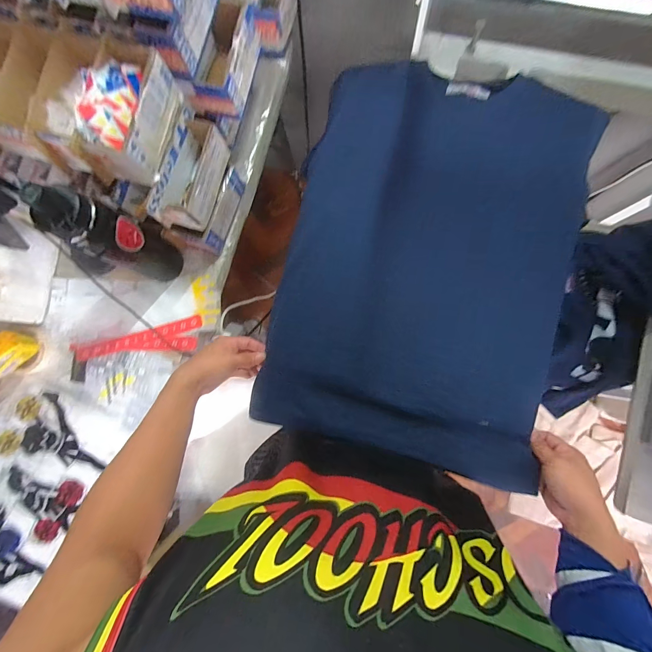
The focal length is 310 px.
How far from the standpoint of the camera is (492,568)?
245 mm

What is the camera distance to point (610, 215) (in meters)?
0.997

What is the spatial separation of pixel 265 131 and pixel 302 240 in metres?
0.354

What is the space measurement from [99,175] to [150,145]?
92 millimetres

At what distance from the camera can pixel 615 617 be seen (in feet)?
1.037

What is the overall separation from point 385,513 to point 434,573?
59 mm

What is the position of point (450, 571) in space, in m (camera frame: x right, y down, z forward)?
(0.089, 0.175, 0.221)

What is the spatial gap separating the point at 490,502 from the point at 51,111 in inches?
65.27

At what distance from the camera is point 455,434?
462mm

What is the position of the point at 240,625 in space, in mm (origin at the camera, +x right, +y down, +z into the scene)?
(-44, 155, 161)

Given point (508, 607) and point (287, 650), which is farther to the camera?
point (508, 607)

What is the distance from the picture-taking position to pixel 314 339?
1.591 feet

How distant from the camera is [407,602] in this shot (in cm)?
19.4

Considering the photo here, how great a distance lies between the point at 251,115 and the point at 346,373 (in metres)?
0.589

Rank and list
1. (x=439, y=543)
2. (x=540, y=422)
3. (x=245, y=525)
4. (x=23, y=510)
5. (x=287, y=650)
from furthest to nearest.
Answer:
(x=540, y=422)
(x=23, y=510)
(x=439, y=543)
(x=245, y=525)
(x=287, y=650)

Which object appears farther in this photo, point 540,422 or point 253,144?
point 540,422

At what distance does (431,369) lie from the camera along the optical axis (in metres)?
0.490

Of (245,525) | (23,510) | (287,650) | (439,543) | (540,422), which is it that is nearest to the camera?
(287,650)

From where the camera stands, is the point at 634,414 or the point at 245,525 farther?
the point at 634,414

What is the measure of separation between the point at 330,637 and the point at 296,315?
1.203 ft

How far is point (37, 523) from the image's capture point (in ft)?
1.973

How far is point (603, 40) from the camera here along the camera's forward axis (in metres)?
0.659

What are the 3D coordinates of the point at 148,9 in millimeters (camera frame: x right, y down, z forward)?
(-239, -426, 418)
